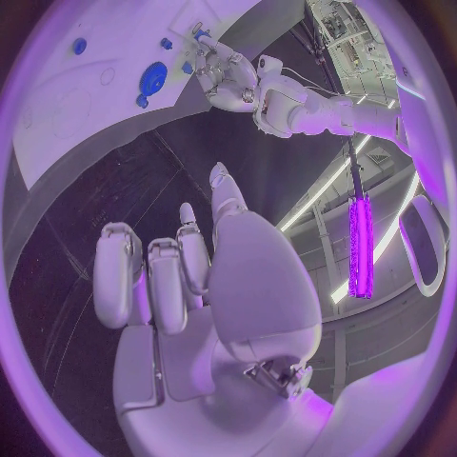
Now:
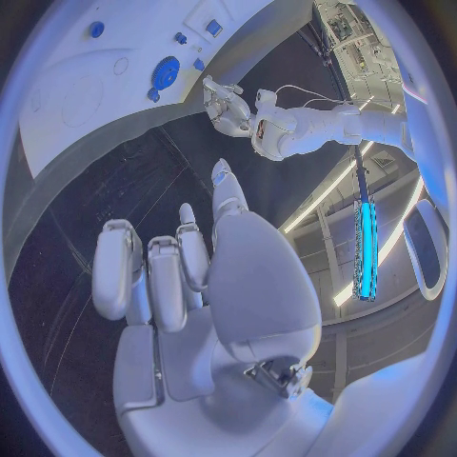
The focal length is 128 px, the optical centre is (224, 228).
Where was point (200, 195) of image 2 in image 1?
[196, 197]
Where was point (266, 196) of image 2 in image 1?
[261, 196]
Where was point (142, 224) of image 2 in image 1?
[138, 226]
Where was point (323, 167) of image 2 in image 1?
[317, 165]
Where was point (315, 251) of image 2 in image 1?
[312, 249]
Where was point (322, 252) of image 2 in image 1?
[319, 250]
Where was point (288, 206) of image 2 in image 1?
[283, 205]
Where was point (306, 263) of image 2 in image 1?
[304, 261]
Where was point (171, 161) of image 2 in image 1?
[165, 164]
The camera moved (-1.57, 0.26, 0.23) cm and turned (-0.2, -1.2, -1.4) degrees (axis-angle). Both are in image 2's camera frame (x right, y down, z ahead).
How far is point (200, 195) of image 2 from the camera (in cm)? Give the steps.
In image 1: (196, 197)
Lens distortion: too large to triangulate
Depth ≈ 92.9 cm
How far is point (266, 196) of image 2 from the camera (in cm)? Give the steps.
In image 1: (261, 196)
Lens distortion: too large to triangulate
Depth ≈ 123.0 cm
